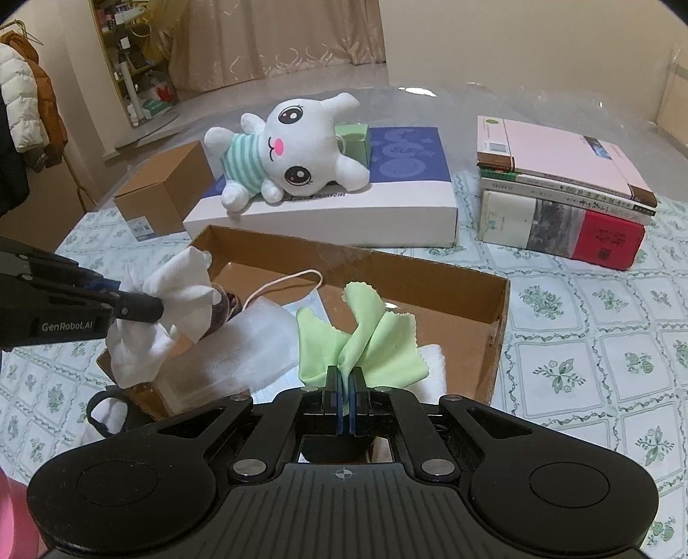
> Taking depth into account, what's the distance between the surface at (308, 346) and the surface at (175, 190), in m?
0.437 m
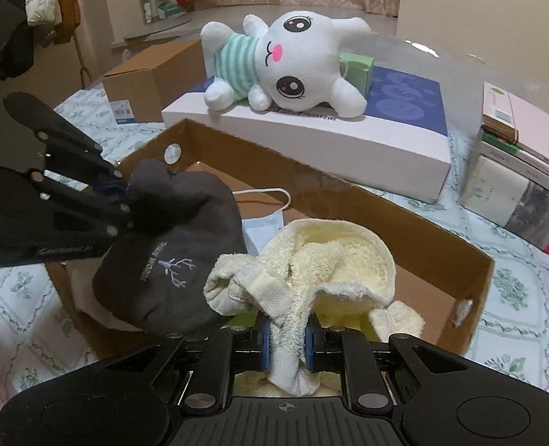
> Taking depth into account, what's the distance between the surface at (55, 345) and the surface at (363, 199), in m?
0.312 m
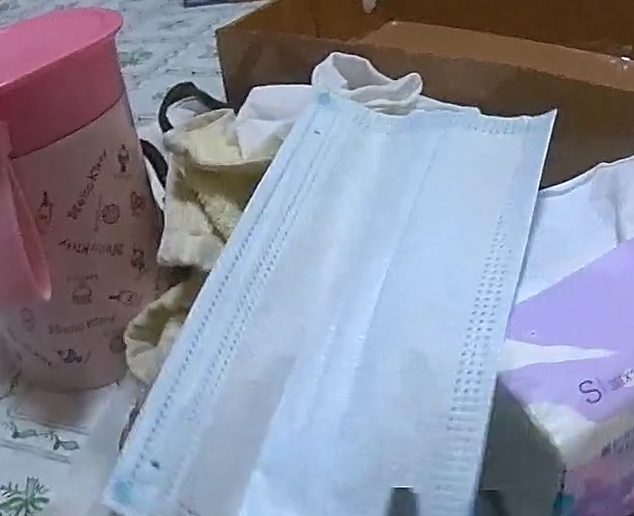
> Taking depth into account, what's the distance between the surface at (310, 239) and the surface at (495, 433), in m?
0.072 m
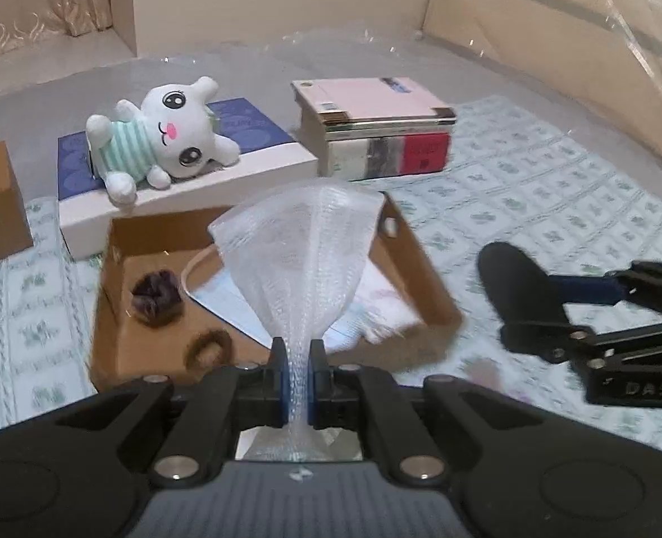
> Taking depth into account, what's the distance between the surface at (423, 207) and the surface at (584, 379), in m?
0.469 m
